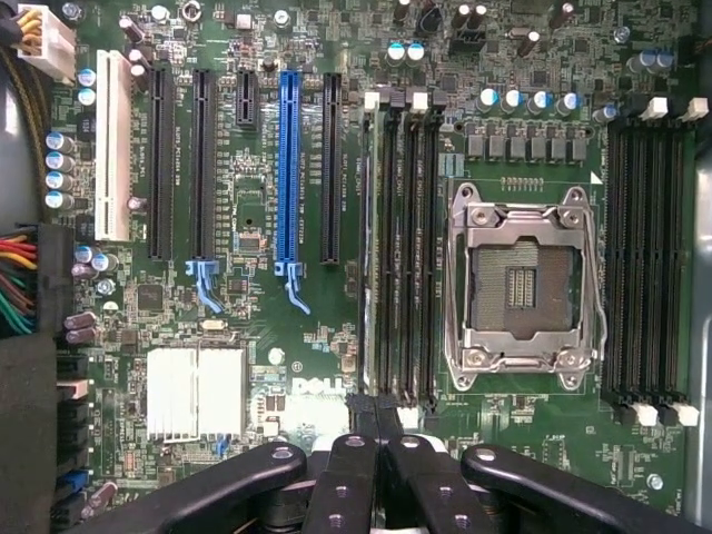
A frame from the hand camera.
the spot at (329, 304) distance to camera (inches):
8.5
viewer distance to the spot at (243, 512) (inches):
3.5
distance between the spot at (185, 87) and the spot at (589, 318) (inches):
9.1
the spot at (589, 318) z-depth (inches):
8.6
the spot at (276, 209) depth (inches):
8.4
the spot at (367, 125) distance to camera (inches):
8.1
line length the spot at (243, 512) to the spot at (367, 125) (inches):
6.7
